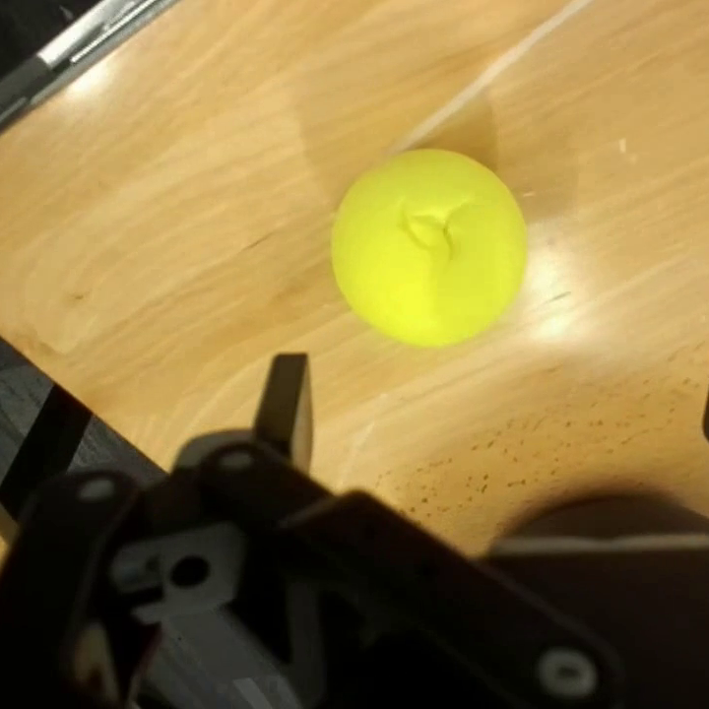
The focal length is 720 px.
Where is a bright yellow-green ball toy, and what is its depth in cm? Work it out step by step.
Pixel: (429, 234)
Opposite edges: (429, 150), (429, 346)
Size in the image = 346 − 150 = 196 px
Real size ≈ 5.7 cm
Depth = focal length × real size ÷ size in the image = 720 × 5.7 ÷ 196 = 20.9 cm
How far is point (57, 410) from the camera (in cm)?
84.3
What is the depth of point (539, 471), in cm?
33.3
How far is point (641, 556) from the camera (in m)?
0.094
